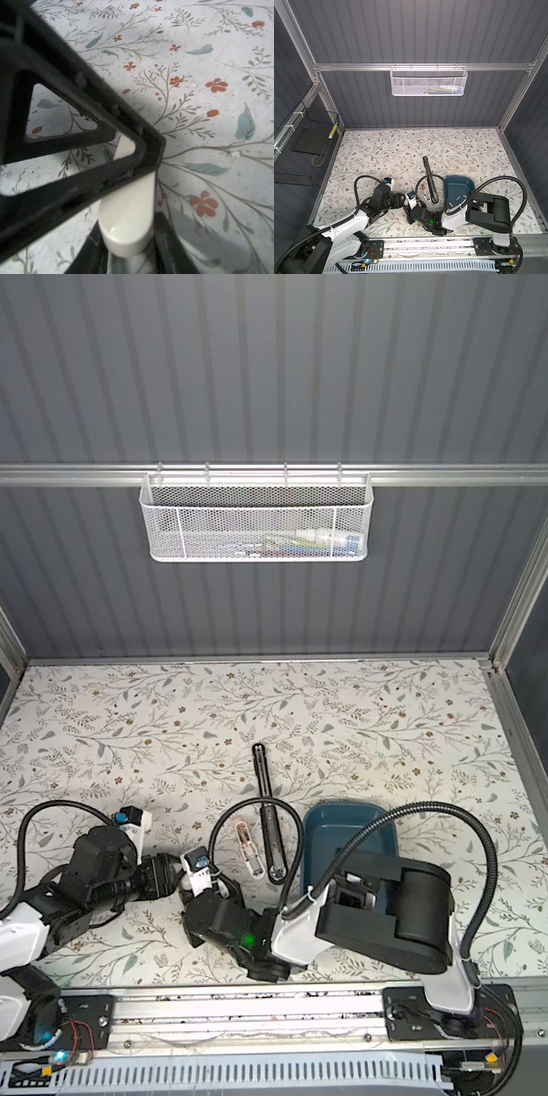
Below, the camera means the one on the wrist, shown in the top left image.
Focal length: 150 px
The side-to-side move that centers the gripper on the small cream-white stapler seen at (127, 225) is 0.1 cm to the left.
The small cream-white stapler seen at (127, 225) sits 6.4 cm from the camera.
